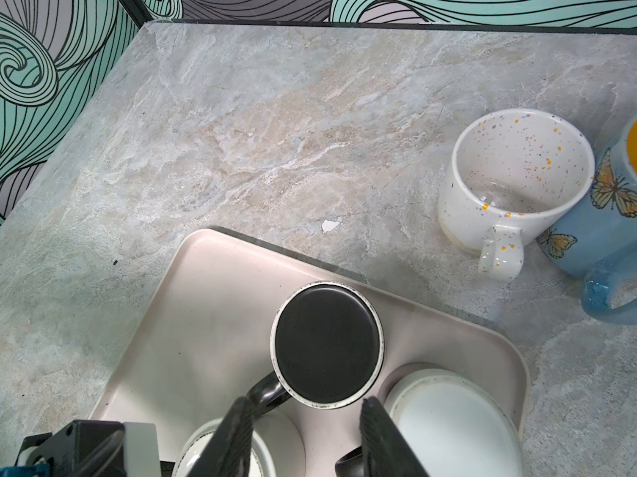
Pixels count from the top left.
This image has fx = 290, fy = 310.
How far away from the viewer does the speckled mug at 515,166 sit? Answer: 26.7 cm
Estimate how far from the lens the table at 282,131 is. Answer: 40.6 cm
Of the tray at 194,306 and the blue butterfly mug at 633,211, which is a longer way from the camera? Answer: the tray
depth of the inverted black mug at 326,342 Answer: 19.7 cm
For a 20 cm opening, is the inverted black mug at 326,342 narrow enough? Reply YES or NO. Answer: YES
